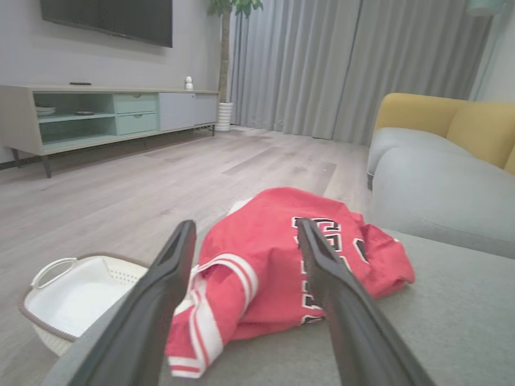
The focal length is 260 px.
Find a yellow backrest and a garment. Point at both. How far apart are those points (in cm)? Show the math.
Yellow backrest: at (489, 122), depth ≈ 157.7 cm
Garment: at (248, 301), depth ≈ 23.0 cm
Gap in the image plane ≈ 164.4 cm
Depth gap = 157.7 - 23.0 = 134.7 cm
Total distance = √(gap in the image plane² + depth gap²) = √(164.4² + 134.7²) = 212.5 cm
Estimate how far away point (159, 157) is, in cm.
213.7
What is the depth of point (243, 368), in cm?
22.7
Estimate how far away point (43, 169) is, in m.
1.686
